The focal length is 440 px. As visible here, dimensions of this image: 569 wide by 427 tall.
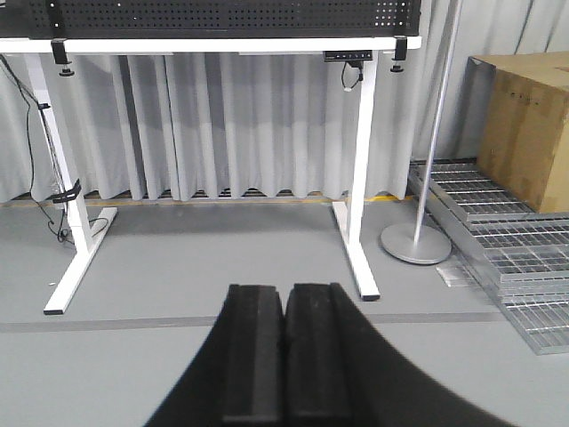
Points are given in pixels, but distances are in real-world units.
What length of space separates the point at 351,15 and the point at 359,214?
78.0cm

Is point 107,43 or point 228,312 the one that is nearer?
point 228,312

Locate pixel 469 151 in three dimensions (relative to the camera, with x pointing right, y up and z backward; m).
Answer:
(0.960, 0.252, -2.284)

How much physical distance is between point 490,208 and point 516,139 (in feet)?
0.951

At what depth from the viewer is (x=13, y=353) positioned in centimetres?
129.9

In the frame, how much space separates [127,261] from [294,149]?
0.870m

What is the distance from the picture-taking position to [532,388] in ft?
3.922

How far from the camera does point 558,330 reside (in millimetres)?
1378

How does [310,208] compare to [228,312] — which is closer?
[228,312]

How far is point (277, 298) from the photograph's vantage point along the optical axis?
11.5 cm

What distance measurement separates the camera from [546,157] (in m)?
1.548

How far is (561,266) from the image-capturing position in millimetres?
1520

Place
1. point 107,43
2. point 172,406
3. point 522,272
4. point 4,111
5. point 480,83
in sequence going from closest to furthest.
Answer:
point 172,406, point 107,43, point 522,272, point 4,111, point 480,83

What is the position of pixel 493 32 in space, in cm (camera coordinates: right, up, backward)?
(94.4, 75.7, -199.4)

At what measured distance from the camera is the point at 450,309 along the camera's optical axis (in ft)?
4.833

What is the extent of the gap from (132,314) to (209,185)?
789mm

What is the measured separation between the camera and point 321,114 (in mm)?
1984

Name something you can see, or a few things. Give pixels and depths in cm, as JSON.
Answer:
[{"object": "cardboard box", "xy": [524, 124], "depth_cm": 165.5}]
